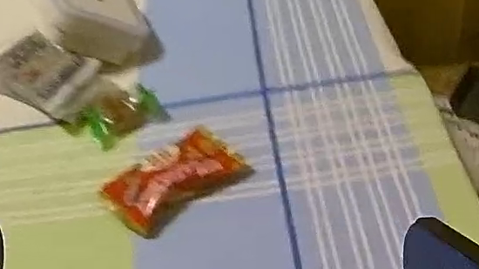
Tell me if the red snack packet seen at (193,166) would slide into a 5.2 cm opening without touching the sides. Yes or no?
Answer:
Yes
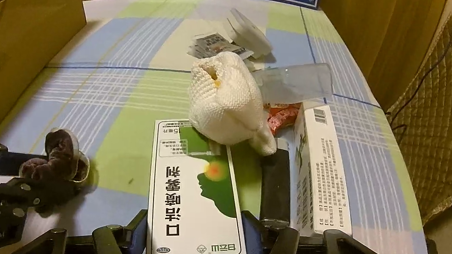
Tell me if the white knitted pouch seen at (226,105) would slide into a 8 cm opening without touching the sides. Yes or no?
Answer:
Yes
